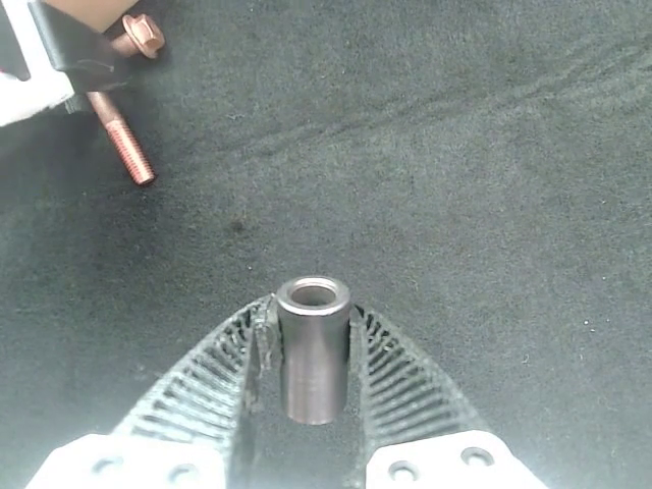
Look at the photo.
Q1. Report the point-to-point distance between the grey sleeve at column 311, row 351 and the spot at column 91, row 470. [inches] Leave out the unit.
A1. 2.2

Q2. How far from the camera would you say the grey sleeve at column 311, row 351 is? [inches] Leave out the unit.
A2. 4.6

Q3. How much farther from the camera is the spot at column 583, row 466 than the spot at column 91, row 470? [inches] Leave out the unit.
A3. 4.6

Q4. Tell me the distance between the camera and the spot at column 574, row 233. [inches] Leave out the unit.
A4. 7.7

